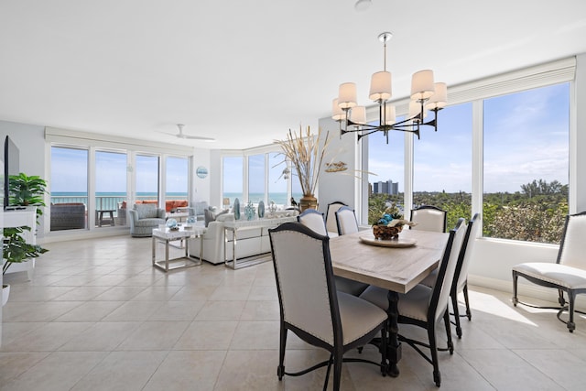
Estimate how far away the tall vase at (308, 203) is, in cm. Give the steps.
Edges: (299, 203), (317, 203)
Physical span ≈ 27.3 cm
Span in pixels = 317 - 299 = 18 px
Focal length ≈ 260 px
Depth = focal length * physical span / span in pixels = 260 * 27.3 / 18 = 394.3 cm
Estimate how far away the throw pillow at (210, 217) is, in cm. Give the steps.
Edges: (206, 208), (207, 227)
Physical span ≈ 31.9 cm
Span in pixels = sqrt((207 - 206)^2 + (227 - 208)^2) = 19 px
Depth = focal length * physical span / span in pixels = 260 * 31.9 / 19 = 436.5 cm
